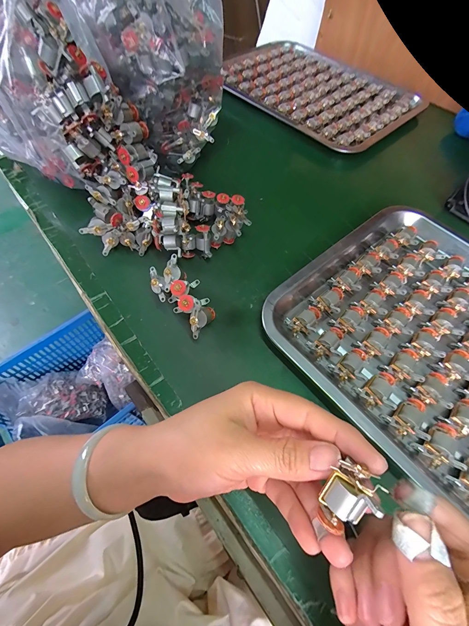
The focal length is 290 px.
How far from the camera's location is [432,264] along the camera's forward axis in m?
0.33

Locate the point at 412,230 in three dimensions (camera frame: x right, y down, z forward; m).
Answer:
(0.210, -0.097, 0.338)

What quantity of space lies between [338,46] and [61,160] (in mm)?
640

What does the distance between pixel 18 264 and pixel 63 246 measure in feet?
4.05

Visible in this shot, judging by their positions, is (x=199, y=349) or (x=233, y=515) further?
(x=199, y=349)

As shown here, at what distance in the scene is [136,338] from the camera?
0.878 ft

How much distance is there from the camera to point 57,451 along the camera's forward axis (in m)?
0.21

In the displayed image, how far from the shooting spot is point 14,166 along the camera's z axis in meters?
0.39

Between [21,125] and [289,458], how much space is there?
1.324ft

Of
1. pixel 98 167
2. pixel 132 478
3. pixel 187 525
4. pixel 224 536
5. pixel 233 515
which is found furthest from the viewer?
pixel 187 525

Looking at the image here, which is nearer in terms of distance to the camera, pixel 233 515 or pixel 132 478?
pixel 132 478

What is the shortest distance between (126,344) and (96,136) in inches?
7.93

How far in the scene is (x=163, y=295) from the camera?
26.9 centimetres

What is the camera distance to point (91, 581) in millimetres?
303

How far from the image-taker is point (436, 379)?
24.6 cm

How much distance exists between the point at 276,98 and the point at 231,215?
0.32 m

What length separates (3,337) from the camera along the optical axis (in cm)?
113.1

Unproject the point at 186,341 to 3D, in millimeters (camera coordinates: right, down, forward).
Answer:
(-45, 27, 268)

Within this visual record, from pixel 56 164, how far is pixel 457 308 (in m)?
0.43

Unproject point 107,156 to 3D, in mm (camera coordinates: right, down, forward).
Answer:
(-128, -158, 289)

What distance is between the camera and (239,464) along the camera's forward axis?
0.15 metres

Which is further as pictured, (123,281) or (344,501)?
(123,281)

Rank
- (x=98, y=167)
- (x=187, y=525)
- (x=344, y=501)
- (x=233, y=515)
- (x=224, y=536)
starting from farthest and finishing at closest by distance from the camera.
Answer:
(x=187, y=525), (x=98, y=167), (x=224, y=536), (x=233, y=515), (x=344, y=501)
